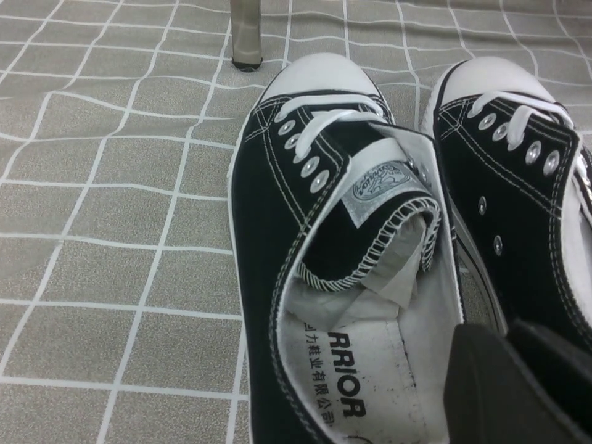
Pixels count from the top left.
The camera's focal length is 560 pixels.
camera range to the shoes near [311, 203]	0.20 m
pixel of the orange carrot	orange carrot not visible
